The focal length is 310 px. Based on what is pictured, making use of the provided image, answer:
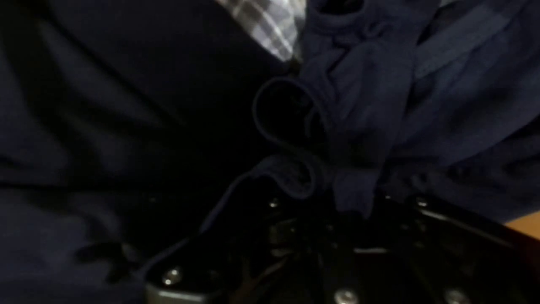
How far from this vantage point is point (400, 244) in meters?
0.09

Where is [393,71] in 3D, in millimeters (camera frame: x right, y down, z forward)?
(48, -32, 120)

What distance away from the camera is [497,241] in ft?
0.33

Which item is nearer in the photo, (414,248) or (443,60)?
(414,248)

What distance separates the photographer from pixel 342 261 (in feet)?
0.27

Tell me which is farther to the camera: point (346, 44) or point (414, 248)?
point (346, 44)

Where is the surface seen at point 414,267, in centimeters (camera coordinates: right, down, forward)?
(3.7, 3.0, 8.1)

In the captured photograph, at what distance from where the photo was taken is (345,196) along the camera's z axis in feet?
0.38

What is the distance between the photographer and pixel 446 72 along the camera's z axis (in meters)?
0.12

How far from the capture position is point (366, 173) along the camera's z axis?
0.12m

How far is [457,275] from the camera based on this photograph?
0.07 metres

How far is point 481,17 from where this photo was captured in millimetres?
117

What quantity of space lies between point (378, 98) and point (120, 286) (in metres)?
0.14

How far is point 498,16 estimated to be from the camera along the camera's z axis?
117 millimetres

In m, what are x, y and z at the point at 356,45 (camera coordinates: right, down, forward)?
(0.033, -0.042, 0.121)

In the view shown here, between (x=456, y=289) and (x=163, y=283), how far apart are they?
0.234ft

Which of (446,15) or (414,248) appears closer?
(414,248)

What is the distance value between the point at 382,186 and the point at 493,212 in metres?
0.05

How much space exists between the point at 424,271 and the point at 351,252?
0.02m

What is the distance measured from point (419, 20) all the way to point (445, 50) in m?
0.01

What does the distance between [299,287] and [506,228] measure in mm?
76
